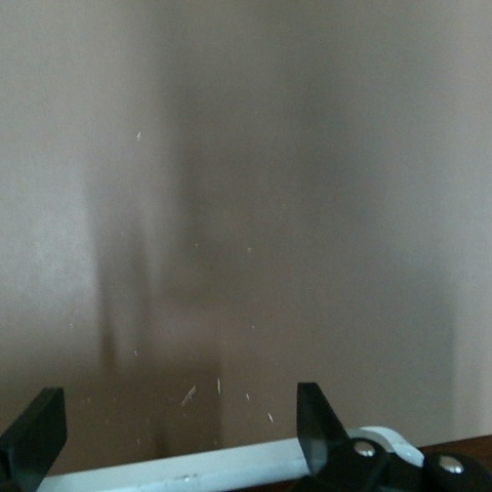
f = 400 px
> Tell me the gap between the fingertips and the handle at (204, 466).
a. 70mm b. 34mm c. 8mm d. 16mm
b.
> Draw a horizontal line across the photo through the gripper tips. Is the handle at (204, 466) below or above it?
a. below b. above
a.
